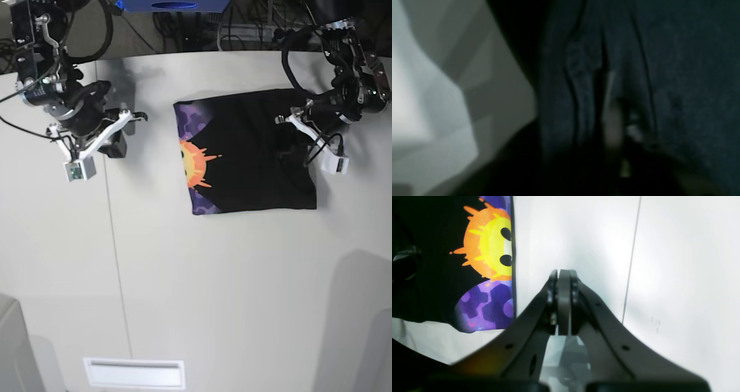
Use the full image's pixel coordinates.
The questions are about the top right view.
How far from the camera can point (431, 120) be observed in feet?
0.321

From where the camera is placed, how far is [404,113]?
0.094 meters

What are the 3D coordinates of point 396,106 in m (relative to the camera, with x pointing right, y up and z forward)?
(-0.065, -0.004, 0.093)

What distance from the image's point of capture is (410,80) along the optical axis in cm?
9.6

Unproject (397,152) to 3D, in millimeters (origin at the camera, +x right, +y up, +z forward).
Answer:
(-66, -22, 93)

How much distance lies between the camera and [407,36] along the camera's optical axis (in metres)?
0.096

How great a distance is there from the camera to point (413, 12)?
0.099 m

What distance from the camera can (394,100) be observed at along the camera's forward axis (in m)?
0.093

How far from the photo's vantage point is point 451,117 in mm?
101

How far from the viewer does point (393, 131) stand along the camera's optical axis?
0.093m

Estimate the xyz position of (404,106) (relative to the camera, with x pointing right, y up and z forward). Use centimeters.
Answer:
(-6.3, -0.3, 9.4)

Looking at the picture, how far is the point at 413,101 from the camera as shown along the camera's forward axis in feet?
0.314
